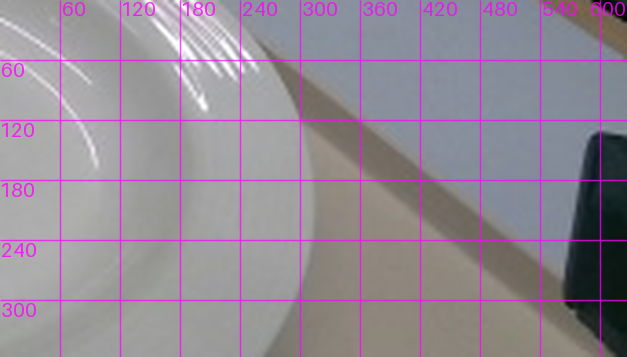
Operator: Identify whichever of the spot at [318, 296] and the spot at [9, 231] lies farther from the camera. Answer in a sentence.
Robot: That would be the spot at [318, 296].
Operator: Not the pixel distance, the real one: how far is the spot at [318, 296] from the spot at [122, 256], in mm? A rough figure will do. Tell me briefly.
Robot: About 60 mm apart.
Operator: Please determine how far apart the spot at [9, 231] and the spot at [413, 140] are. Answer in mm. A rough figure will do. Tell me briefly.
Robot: Close to 160 mm.
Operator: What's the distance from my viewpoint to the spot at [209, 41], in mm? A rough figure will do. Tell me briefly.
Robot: Somewhere near 231 mm.
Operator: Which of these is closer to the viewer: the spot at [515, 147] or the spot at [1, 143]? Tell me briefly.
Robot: Should be the spot at [1, 143].
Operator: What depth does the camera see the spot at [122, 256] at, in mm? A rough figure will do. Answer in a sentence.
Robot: I'd estimate 196 mm.
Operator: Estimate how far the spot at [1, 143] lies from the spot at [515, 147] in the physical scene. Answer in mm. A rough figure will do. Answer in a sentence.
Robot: They're about 204 mm apart.
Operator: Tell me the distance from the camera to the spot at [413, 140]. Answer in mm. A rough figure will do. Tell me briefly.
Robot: 305 mm.
